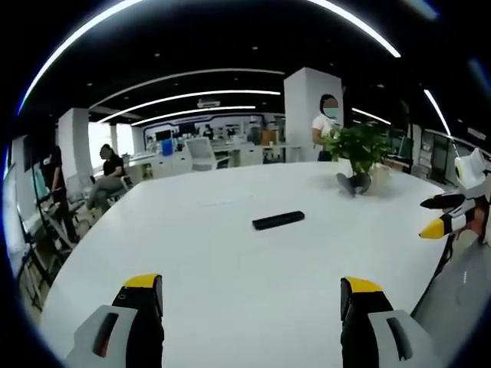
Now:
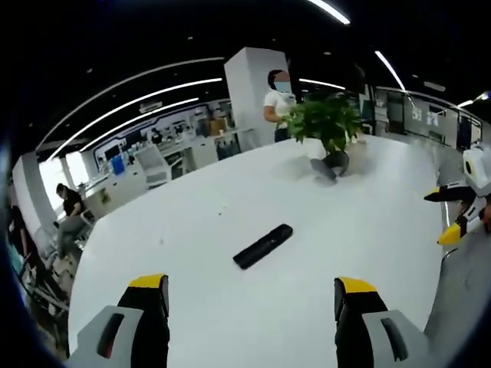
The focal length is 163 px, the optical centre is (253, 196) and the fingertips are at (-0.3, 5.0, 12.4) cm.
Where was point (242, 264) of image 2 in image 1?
[258, 226]
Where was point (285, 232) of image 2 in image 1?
[298, 216]
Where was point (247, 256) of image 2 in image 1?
[263, 222]
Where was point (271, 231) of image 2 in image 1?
[288, 213]
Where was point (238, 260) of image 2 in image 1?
[255, 223]
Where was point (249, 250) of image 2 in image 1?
[266, 219]
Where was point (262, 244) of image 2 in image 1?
[278, 218]
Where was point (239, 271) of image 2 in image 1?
[254, 231]
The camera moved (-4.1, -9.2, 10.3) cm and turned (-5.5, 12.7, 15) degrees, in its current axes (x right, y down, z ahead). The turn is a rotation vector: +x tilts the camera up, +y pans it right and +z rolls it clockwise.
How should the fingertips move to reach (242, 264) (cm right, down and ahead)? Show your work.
In image 1: (258, 226)
Lens distortion: too large to triangulate
Depth by eye ≈ 30.6 cm
Right of the camera ≈ -2.2 cm
Down from the camera ≈ 13.8 cm
From the fingertips = (right, down, depth) − fingertips = (-2.2, 13.8, 30.6) − (-0.3, 5.0, 12.4) = (-1.9, 8.8, 18.2) cm
Between the fingers? no
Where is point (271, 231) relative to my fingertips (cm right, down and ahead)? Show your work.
In image 1: (288, 213)
Lens distortion: small
With the camera's turn undone = (288, 213) rotated by (5.5, -12.7, -15) degrees = (253, 192)
Shift in y = 192 − 231 = -39 px
Pixels from centre = 192 − 196 = -4 px
Depth = (focal length × move down − pixels from centre × move ahead) / shift = (163 × (-9.2) − (-4) × 10.3) / (-39) = (-1499.6 − (-41.2)) / (-39) = -1458.4 / (-39) = 37.4 cm
Right of the camera ≈ 4.3 cm
Down from the camera ≈ 8.4 cm
From the fingertips = (right, down, depth) − fingertips = (4.3, 8.4, 37.4) − (-0.3, 5.0, 12.4) = (4.6, 3.4, 25.0) cm
Between the fingers? no
